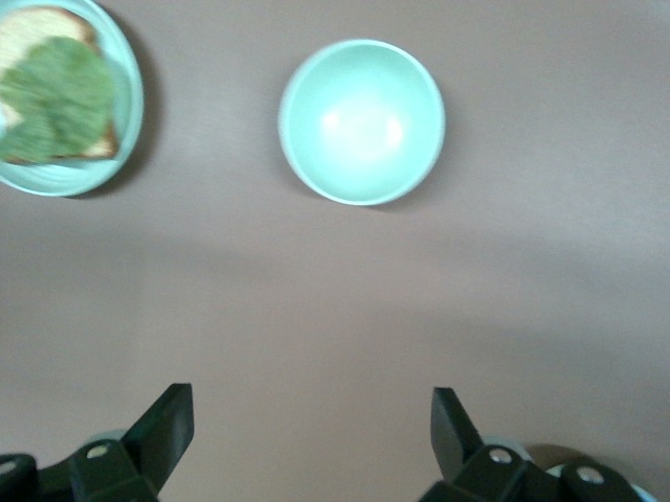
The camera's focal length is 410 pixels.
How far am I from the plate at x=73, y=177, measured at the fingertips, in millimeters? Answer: 397
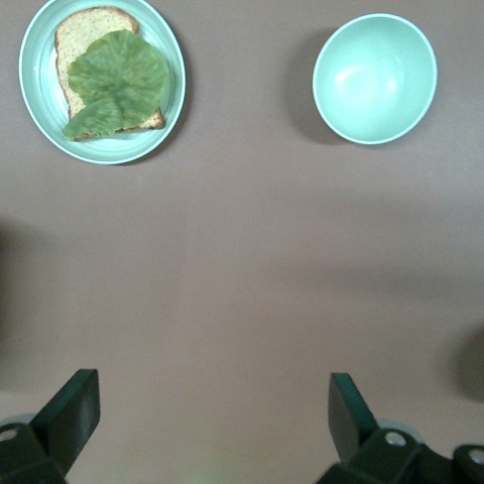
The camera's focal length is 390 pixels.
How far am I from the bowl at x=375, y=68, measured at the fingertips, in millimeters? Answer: 444
